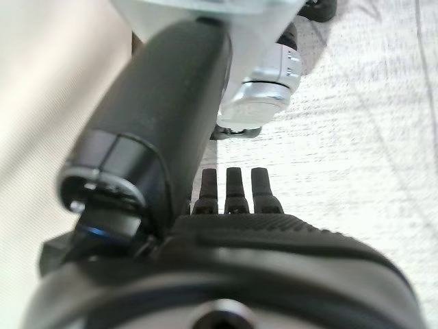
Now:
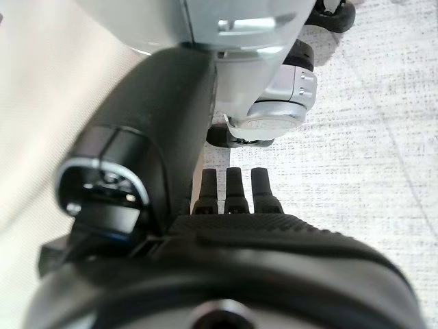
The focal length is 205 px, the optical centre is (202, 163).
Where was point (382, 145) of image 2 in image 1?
[367, 131]
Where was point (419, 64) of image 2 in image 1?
[399, 51]
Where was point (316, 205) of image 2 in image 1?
[307, 193]
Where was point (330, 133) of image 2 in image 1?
[316, 121]
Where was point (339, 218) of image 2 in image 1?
[330, 205]
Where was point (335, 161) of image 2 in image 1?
[323, 148]
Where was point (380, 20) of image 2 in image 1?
[360, 10]
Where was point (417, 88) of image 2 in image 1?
[399, 73]
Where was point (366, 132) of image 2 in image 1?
[351, 119]
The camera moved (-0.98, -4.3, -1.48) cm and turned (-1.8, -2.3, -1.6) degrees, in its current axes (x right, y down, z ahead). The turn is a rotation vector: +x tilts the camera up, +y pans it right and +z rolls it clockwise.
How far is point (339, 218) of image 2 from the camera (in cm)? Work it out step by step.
Match in image 1: (330, 205)
Lens distortion: small
Without the rotation = (330, 205) rotated by (1.8, 2.3, 1.6) degrees = (340, 203)
Shift in y = 203 - 218 = -15 px
Pixels from centre = 203 - 163 = 40 px
Depth = (focal length * move down - pixels from centre * move ahead) / shift = (205 * (-4.3) - 40 * (-1.48)) / (-15) = (-881.5 - (-59.2)) / (-15) = -822.3 / (-15) = 54.8 cm
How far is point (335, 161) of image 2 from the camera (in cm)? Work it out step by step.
Match in image 1: (323, 148)
Lens distortion: small
Without the rotation = (323, 148) rotated by (1.8, 2.3, 1.6) degrees = (335, 145)
Shift in y = 145 - 161 = -16 px
Pixels from centre = 145 - 163 = -18 px
Depth = (focal length * move down - pixels from centre * move ahead) / shift = (205 * (-4.3) - (-18) * (-1.48)) / (-16) = (-881.5 - 26.64) / (-16) = -908.14 / (-16) = 56.8 cm
